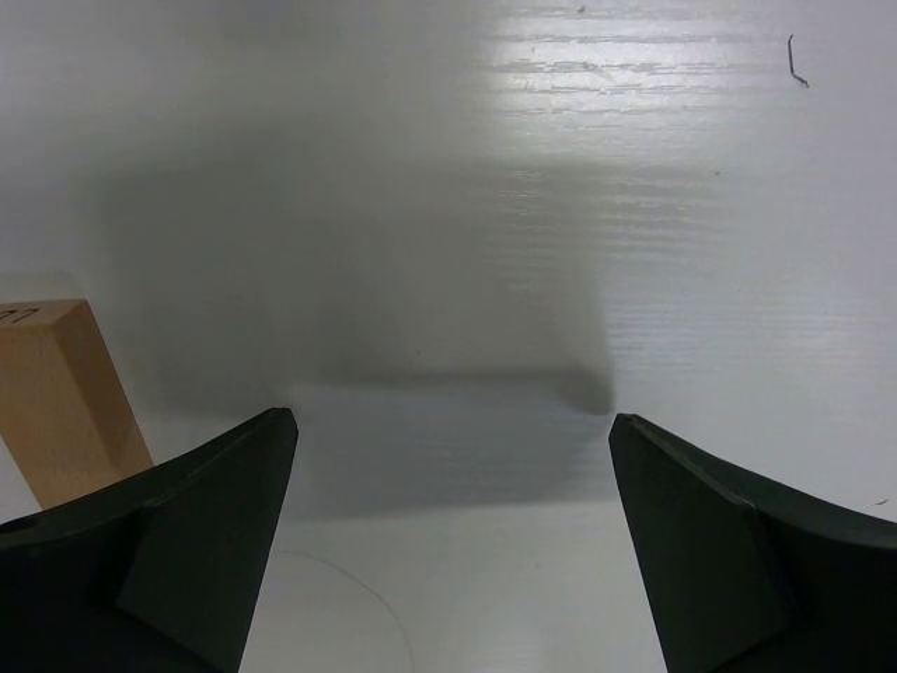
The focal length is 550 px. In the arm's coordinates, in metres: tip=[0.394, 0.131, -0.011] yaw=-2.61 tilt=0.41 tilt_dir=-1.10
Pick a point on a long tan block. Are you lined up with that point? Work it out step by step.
Long tan block: pixel (70, 431)
Spot straight below the gripper: (448, 411)
Error right in the picture ≈ -0.093 m
Error up in the picture ≈ 0.007 m (as if seen from straight overhead; perspective puts the point's pixel below the landing spot)
Picture right, in the arm's axes = (cos(yaw), sin(yaw)) = (cos(-2.61), sin(-2.61)) = (-0.862, -0.507)
Picture up, in the arm's axes = (-sin(yaw), cos(yaw)) = (0.507, -0.862)
Move = error right × picture right + error up × picture up = -0.093 × (-0.862, -0.507) + 0.007 × (0.507, -0.862) = (0.084, 0.041) m
Goal = tip + move = (0.394, 0.131) + (0.084, 0.041) = (0.478, 0.172) m
Distance to move = √(0.084² + 0.041²) = 0.093 m
Lined up (within 0.02 m)? 0.093 ≥ 0.02, so no
